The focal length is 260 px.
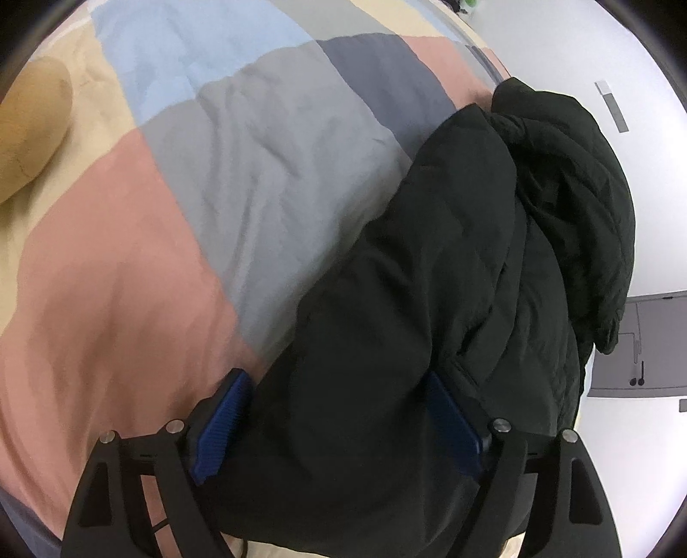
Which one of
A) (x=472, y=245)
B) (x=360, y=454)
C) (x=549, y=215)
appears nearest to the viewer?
(x=360, y=454)

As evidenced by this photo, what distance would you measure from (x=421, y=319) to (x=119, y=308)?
12.4 cm

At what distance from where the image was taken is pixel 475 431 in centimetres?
6.5

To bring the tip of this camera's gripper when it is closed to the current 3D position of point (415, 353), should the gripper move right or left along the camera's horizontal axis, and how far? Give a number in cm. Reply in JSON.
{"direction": "right", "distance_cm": 2.9}

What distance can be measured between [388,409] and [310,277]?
72mm

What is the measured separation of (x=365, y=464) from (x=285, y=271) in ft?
0.30

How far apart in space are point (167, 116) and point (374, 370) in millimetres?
159

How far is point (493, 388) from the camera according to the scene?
11.3 cm

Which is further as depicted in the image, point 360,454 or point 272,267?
point 272,267

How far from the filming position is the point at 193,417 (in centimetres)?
7.3

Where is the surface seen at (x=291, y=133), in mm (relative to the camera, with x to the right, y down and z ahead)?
(-27, -93, 125)

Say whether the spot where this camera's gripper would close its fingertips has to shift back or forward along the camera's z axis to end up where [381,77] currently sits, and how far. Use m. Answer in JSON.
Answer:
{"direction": "forward", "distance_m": 0.035}

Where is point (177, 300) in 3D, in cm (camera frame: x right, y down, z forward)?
(-6.9, 0.0, 9.7)

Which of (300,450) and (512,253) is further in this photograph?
(512,253)

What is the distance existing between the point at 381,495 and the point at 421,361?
0.05 meters

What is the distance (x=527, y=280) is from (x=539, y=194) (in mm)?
120

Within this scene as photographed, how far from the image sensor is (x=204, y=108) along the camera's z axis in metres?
0.10

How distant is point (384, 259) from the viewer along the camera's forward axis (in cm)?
10.0

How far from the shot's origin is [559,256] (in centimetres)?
21.8

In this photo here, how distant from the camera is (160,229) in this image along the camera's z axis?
0.308ft

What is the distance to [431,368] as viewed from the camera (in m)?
0.10

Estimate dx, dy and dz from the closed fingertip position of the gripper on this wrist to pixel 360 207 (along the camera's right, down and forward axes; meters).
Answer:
(0.012, -0.088, 0.015)

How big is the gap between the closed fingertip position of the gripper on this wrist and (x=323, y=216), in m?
0.08

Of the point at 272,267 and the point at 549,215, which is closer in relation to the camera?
the point at 272,267

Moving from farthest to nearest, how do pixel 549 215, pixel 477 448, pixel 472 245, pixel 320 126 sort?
pixel 549 215, pixel 320 126, pixel 472 245, pixel 477 448

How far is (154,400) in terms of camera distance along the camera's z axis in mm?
87

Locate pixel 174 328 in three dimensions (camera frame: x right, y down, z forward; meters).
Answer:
(-0.070, 0.012, 0.095)
